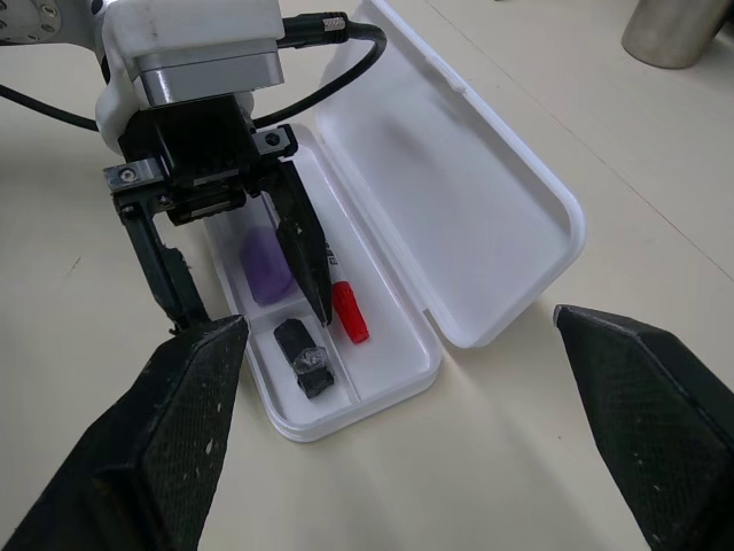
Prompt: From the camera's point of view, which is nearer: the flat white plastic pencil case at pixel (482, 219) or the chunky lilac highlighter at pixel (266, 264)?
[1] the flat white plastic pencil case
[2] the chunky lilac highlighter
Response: [1] the flat white plastic pencil case

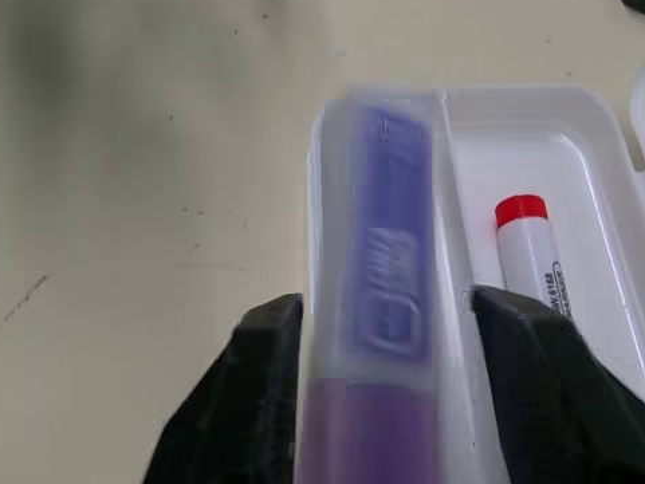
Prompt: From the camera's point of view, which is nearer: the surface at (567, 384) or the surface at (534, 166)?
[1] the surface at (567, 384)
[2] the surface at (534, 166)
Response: [1] the surface at (567, 384)

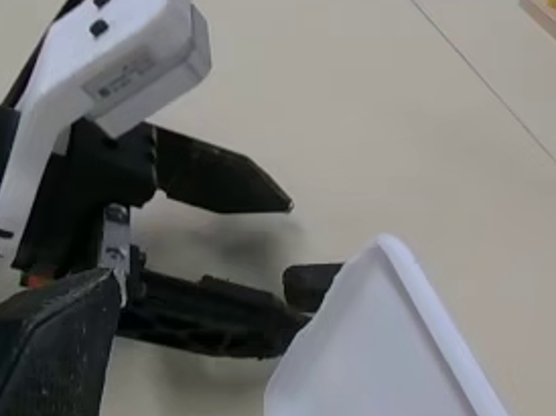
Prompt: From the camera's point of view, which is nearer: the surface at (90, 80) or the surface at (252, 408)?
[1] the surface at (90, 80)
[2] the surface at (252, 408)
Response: [1] the surface at (90, 80)

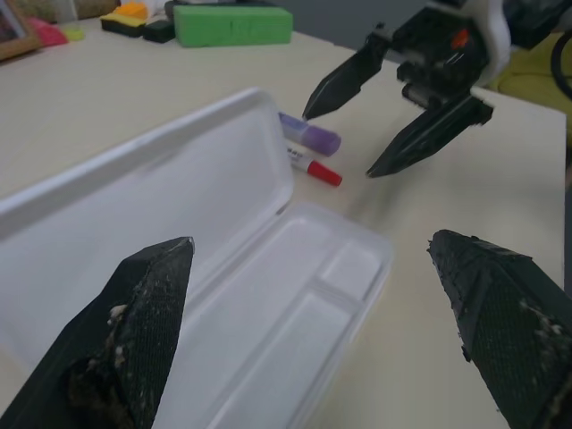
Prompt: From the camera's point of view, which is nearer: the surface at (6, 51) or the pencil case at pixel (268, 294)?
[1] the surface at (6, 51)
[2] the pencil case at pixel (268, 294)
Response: [2] the pencil case at pixel (268, 294)

